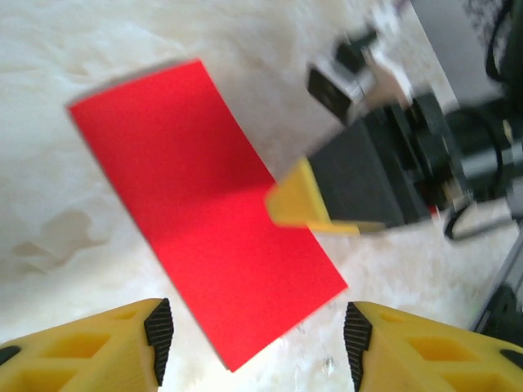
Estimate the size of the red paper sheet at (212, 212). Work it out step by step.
Real span ≈ 21.4 cm
Edge pixels: (127, 83), (288, 329)
Span in the image = √((288 - 127)² + (329 - 83)²) = 294 px
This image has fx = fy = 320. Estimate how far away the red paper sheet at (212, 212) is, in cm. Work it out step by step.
Depth = focal length × real span / span in the image = 320 × 21.4 / 294 = 23.3 cm
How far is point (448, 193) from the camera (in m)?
0.158
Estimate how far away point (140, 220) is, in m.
0.205
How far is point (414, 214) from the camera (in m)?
0.153
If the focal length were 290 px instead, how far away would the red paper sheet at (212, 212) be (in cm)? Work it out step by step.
Depth = focal length × real span / span in the image = 290 × 21.4 / 294 = 21.1 cm
